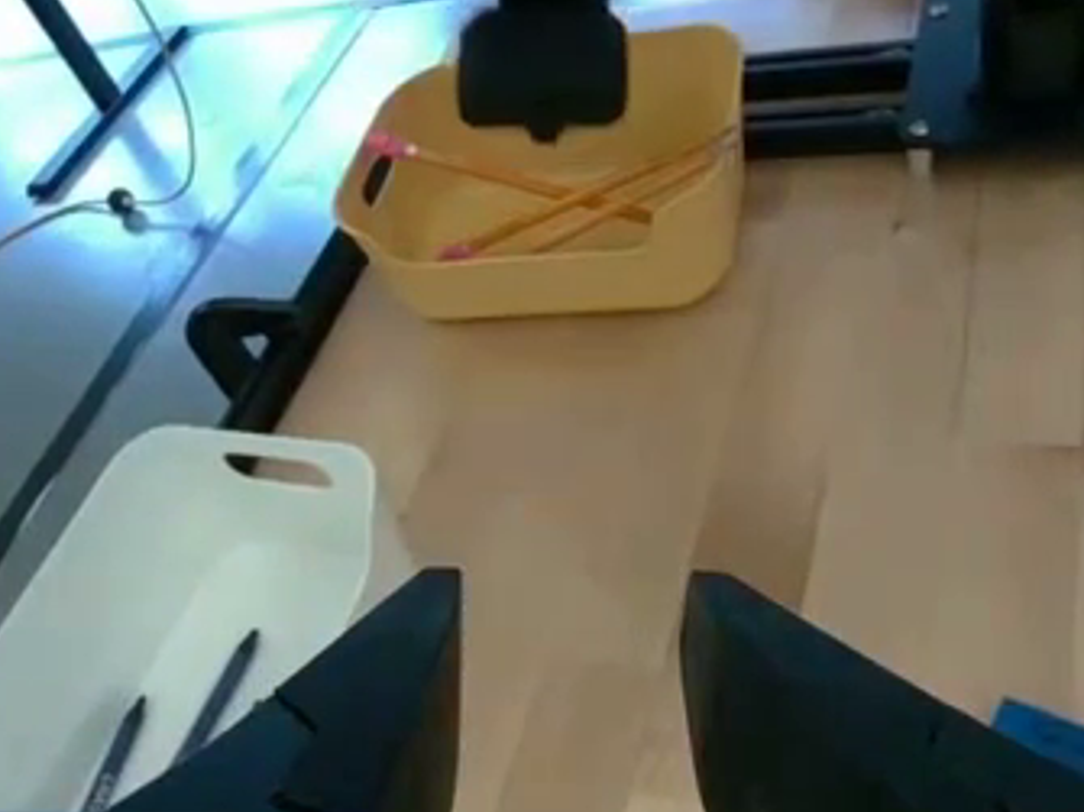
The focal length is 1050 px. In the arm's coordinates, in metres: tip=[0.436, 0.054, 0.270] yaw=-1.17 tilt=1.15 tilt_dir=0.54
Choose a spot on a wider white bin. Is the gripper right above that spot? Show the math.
Wider white bin: pixel (137, 629)
Spot straight below the gripper: below the image
Error right in the image ~ -0.254 m
Error up in the image ~ 0.214 m
Image right, in the arm's axes = (cos(yaw), sin(yaw)) = (cos(-1.17), sin(-1.17)) = (0.390, -0.921)
Image up, in the arm's axes = (-sin(yaw), cos(yaw)) = (0.921, 0.390)
Move = error right * image right + error up * image up = -0.254 * (0.390, -0.921) + 0.214 * (0.921, 0.390) = (0.098, 0.317) m
Goal = tip + move = (0.436, 0.054) + (0.098, 0.317) = (0.534, 0.371) m
Distance to move = sqrt(0.098**2 + 0.317**2) = 0.332 m
Lined up (within 0.02 m)? 0.332 >= 0.02, so no
